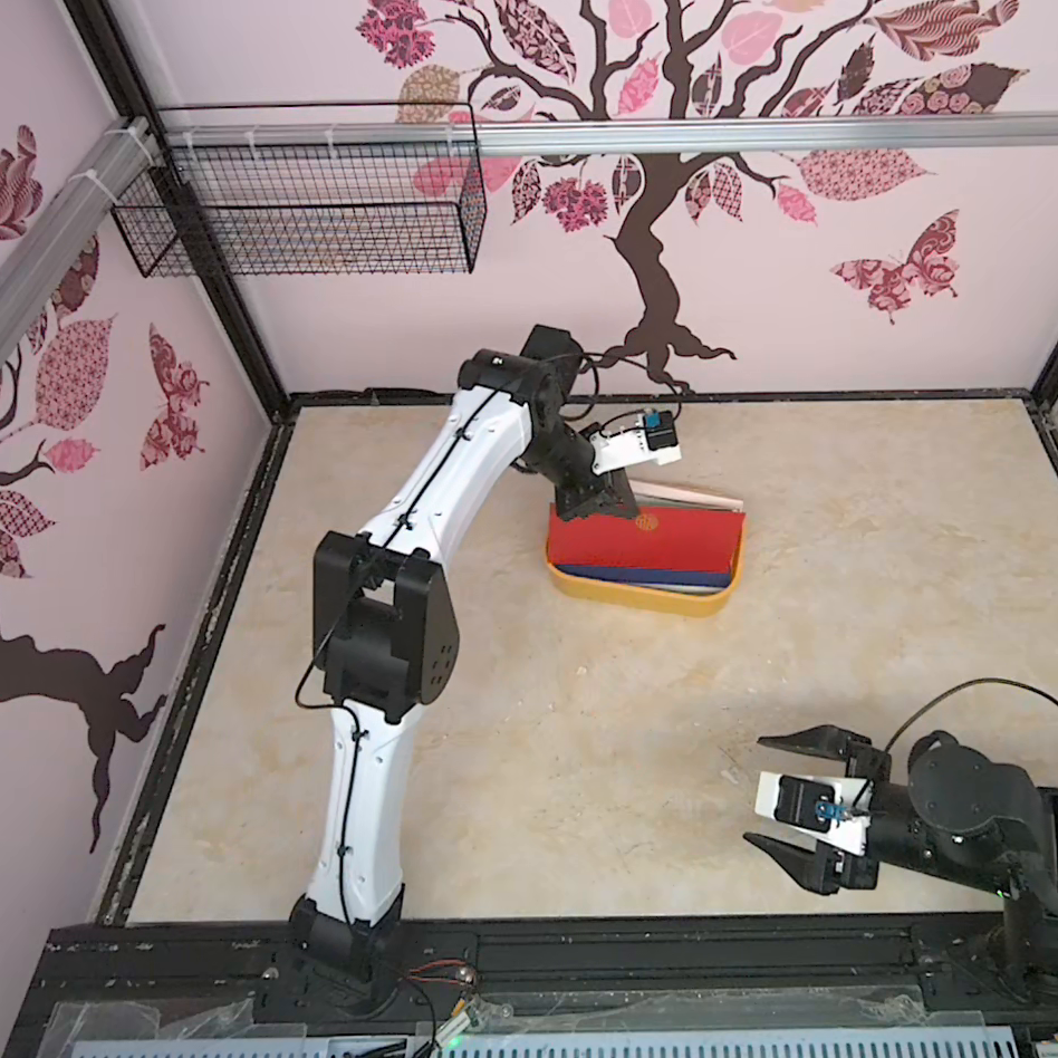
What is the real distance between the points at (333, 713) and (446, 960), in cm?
31.7
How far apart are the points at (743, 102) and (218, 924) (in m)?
1.05
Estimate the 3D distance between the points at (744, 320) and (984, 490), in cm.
41.6
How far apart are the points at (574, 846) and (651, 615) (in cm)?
27.8
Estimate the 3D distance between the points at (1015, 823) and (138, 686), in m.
0.91
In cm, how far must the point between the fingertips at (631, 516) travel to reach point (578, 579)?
11.7
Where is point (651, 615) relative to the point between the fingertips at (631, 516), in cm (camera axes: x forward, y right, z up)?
8.2, 2.6, -12.6
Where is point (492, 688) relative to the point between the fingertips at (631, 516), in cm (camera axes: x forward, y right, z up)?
3.9, -16.2, -20.4
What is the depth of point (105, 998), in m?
0.75
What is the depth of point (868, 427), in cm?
120.7
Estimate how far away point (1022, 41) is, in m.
0.89
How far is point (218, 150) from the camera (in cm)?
93.2
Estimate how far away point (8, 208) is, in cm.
74.0
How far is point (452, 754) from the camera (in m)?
0.90
